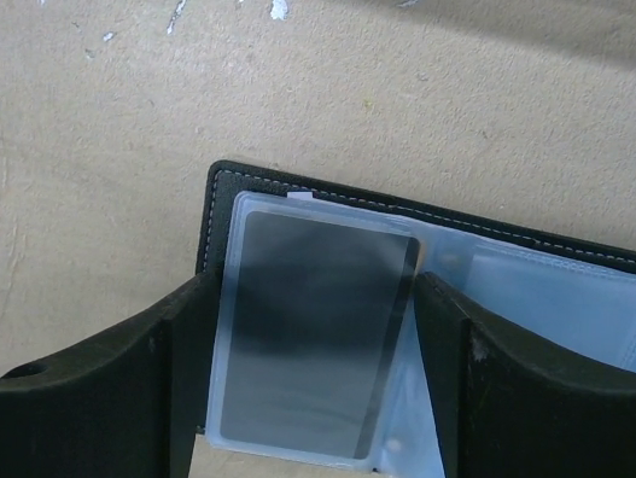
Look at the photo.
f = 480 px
The depth of the spot at x=94, y=342 is 4in.
Relative to the camera, the spot at x=227, y=238 sits at a depth of 6in.
The distance from the camera to the spot at x=384, y=342 comes out to 6in.
In this image, the depth of the spot at x=193, y=263 is roughly 6in.
The estimated depth of the spot at x=345, y=228 from the camera is 6in.
The scene depth at the spot at x=571, y=164 is 5in.
Going straight from the spot at x=397, y=163 to the spot at x=193, y=263 covers 3in.
Looking through the camera, the spot at x=397, y=163 is about 6in away.
